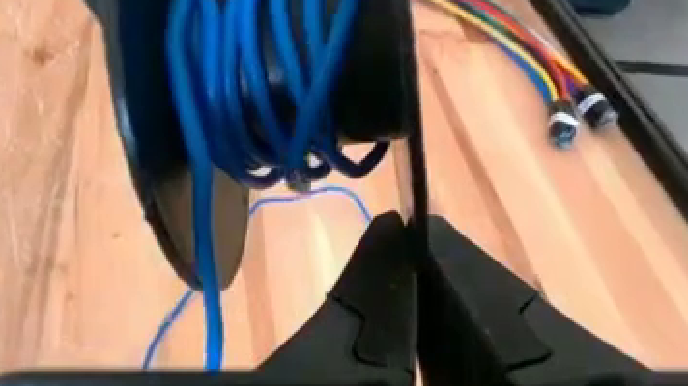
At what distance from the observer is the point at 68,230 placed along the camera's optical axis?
0.337m

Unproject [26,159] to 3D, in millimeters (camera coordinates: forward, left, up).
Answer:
(360, 183, 20)

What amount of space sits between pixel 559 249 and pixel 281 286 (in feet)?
0.594

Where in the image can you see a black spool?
(140, 49)

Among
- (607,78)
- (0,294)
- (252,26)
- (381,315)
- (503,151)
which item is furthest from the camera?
(607,78)

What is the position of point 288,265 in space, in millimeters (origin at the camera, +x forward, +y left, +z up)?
(350, 30, -39)

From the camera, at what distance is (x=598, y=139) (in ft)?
1.583

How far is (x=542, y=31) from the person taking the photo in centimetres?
57.0

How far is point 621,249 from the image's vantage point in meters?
0.409

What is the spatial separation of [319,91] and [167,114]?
0.087 feet

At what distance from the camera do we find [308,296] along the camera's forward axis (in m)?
0.340

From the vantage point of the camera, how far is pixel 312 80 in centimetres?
10.3

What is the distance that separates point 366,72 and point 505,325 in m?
0.051

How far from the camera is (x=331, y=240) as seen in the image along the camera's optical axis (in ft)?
1.207

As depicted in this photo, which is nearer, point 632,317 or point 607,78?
point 632,317

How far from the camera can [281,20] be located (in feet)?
0.338

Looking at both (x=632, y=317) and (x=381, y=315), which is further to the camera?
(x=632, y=317)

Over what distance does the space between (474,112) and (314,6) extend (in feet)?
1.264
